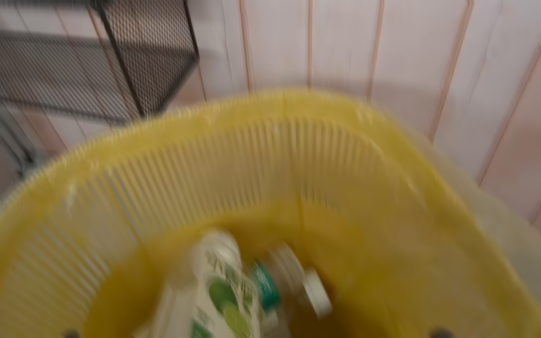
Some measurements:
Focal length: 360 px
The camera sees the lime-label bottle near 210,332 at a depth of 217 mm.
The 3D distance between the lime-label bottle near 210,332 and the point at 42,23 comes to 459 mm.
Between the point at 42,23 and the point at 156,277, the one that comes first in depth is the point at 156,277.
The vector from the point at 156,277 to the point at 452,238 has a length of 239 mm.
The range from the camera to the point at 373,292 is 291 mm.
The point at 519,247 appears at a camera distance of 155 mm.
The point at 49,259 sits 221 mm from the camera.
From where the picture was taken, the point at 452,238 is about 183 mm away.
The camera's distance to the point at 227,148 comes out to 259 mm.
